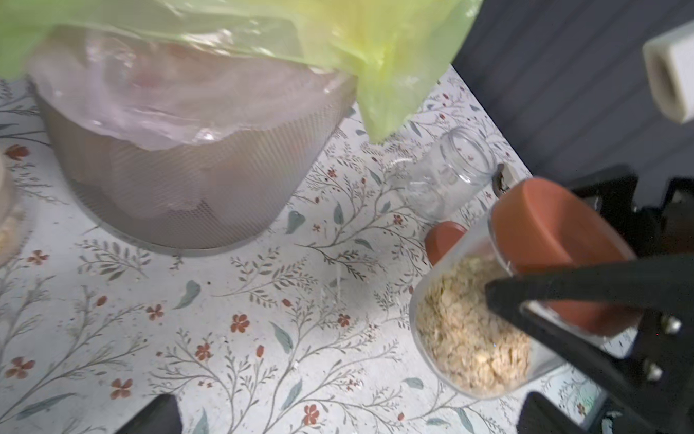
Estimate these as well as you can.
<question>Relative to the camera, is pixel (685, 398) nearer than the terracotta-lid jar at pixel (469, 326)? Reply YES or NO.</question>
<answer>YES</answer>
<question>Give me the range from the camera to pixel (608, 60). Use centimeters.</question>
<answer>approx. 61.3 cm</answer>
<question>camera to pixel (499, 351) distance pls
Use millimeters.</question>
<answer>approx. 181 mm</answer>
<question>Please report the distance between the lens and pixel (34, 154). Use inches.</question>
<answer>approx. 11.8 in</answer>
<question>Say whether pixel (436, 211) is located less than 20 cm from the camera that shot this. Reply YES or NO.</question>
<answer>NO</answer>
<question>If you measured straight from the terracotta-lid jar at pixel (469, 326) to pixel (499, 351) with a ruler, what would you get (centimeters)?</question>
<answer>approx. 1.9 cm</answer>
